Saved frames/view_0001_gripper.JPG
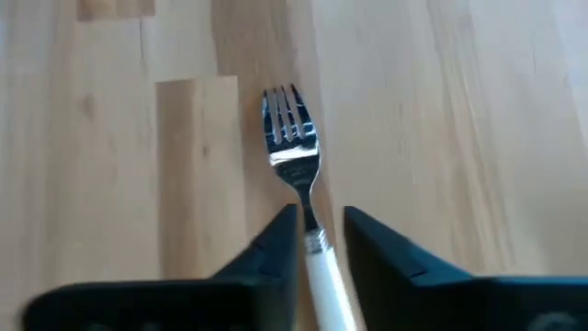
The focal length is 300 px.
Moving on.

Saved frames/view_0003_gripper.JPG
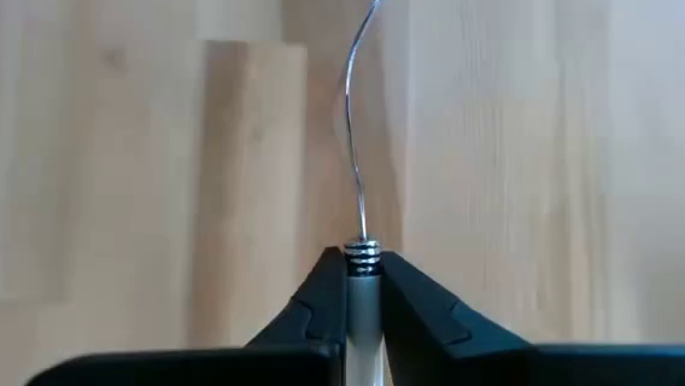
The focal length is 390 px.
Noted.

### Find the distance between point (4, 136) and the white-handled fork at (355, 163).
About 0.140 m.

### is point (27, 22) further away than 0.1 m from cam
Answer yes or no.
Yes.

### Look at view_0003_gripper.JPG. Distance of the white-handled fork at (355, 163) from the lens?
About 0.157 m.

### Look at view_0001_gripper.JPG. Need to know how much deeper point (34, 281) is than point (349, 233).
About 0.051 m.

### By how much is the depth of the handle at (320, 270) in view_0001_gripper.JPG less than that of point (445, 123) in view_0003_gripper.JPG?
0.030 m.

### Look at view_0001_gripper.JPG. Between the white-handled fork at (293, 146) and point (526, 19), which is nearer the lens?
The white-handled fork at (293, 146).

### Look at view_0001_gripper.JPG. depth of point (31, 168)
About 0.149 m.

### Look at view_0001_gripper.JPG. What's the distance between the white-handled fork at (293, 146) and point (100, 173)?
About 0.099 m.

